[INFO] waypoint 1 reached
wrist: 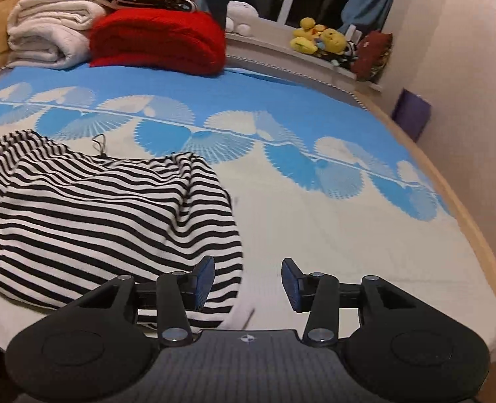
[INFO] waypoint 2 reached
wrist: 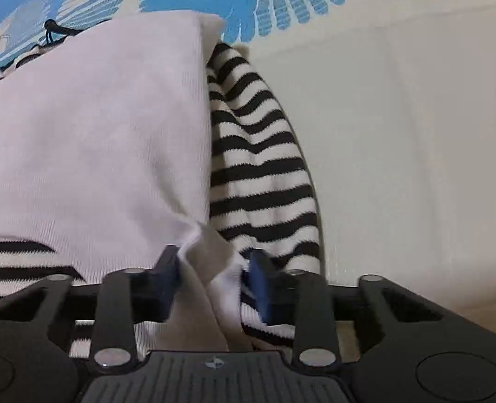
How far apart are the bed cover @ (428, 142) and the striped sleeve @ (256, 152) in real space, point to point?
About 9.0 cm.

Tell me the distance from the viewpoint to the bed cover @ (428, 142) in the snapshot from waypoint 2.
About 16.3 cm.

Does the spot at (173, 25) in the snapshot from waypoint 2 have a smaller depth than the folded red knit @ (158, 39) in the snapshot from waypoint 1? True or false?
True.

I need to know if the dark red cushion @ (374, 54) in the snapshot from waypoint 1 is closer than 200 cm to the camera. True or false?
True.

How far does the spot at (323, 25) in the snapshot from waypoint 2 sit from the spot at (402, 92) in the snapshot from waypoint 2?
About 7.7 cm.

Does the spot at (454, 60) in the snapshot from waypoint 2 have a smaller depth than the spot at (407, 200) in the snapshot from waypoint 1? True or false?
True.

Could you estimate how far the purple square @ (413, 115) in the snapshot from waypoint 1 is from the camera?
About 109.9 cm.

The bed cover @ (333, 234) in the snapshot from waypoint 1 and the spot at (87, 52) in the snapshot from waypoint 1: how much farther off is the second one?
About 35.6 cm.

